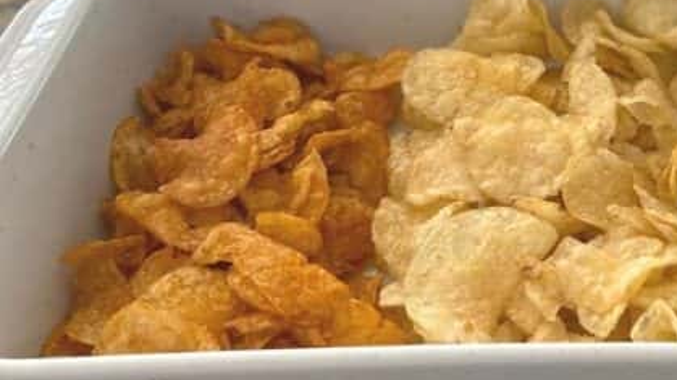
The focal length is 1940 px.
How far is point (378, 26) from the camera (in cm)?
69.3
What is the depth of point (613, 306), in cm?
54.9
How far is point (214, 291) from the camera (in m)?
0.553
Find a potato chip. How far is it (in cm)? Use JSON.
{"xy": [470, 270], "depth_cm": 56.0}
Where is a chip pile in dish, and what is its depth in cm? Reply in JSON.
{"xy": [595, 190], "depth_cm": 59.8}
